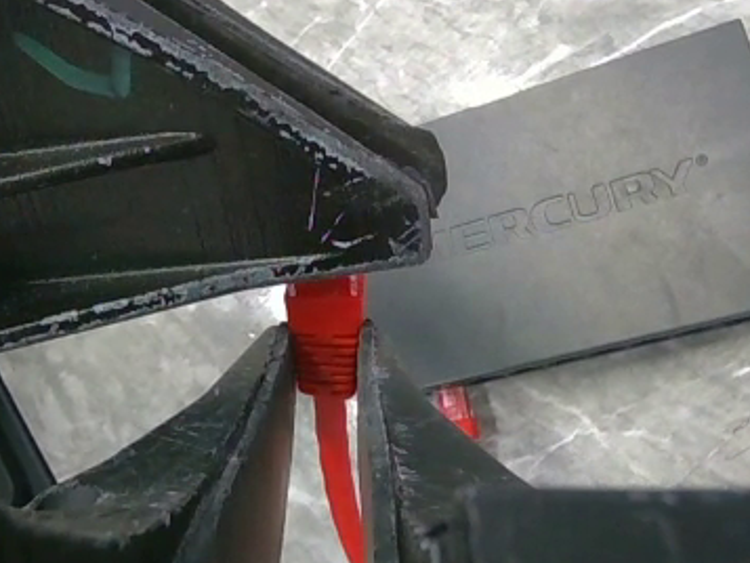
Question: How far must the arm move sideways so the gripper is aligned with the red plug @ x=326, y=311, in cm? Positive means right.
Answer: 0.1

